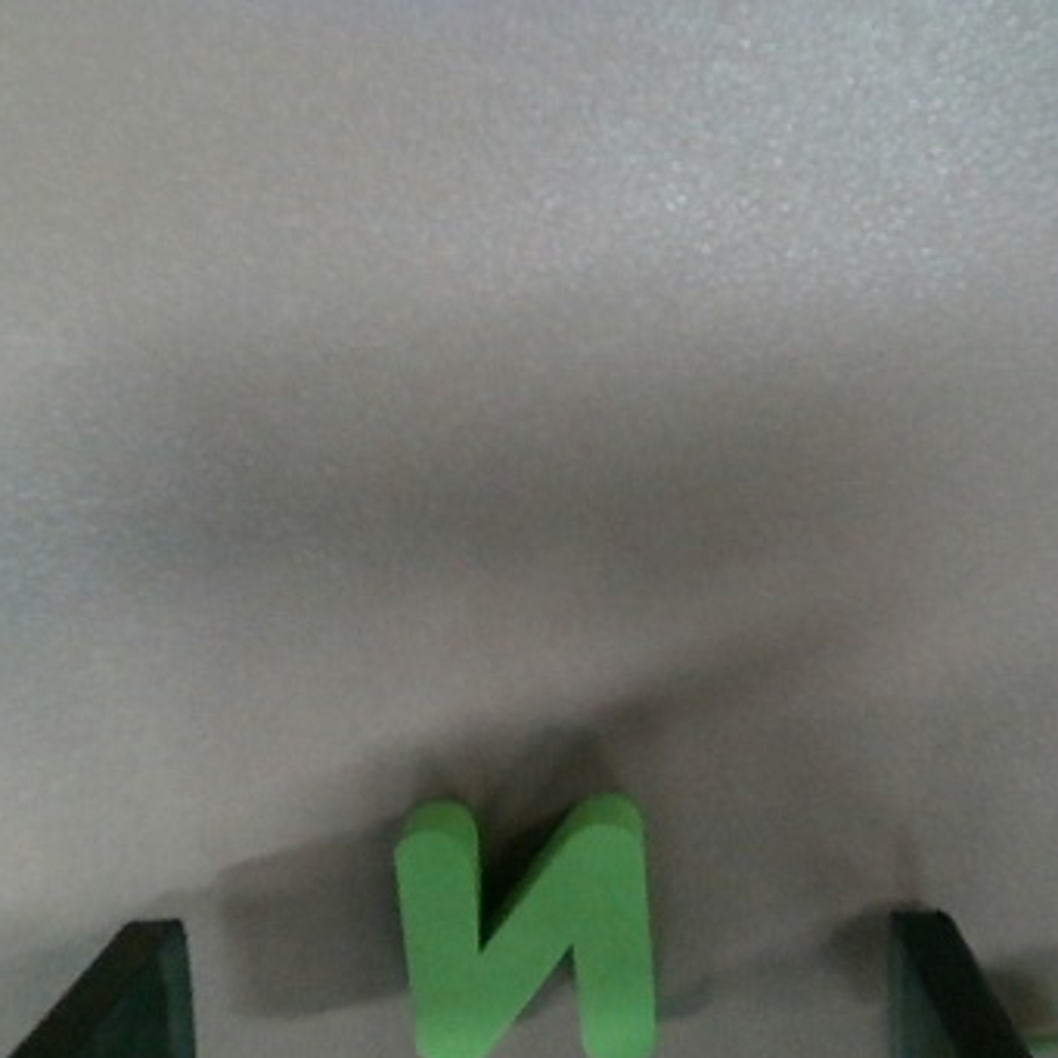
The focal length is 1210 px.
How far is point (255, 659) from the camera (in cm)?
14.6
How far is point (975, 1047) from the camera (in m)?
0.12
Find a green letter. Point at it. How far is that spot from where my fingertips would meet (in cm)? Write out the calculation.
Where the fingertips would meet: pixel (541, 938), depth ≈ 16.4 cm
Green letter: pixel (584, 898), depth ≈ 14.0 cm
Ahead = object depth - fingertip depth = 14.0 - 16.4 = -2.4 cm
Right of the fingertips ≈ 0.7 cm
Down from the fingertips ≈ -1.3 cm
Straight-line distance = sqrt(ahead^2 + right^2 + down^2) = sqrt((-2.4)^2 + 0.7^2 + (-1.3)^2) = 2.8 cm
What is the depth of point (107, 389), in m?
0.14
